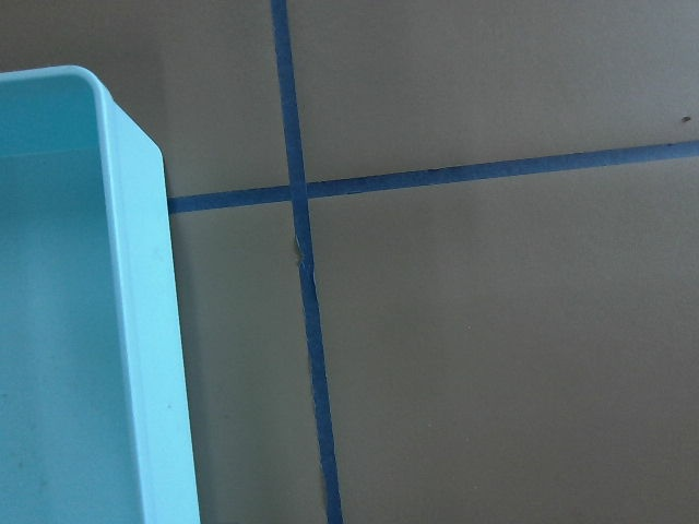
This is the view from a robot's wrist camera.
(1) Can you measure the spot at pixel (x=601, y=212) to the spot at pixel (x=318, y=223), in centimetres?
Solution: 18.6
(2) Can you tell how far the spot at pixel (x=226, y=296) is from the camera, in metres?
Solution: 0.326
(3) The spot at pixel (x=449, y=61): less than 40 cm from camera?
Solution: yes
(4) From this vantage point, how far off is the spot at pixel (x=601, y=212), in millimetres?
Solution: 332
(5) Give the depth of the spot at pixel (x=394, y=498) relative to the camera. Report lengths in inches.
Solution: 12.9
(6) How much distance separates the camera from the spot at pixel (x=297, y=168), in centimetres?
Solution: 32.7
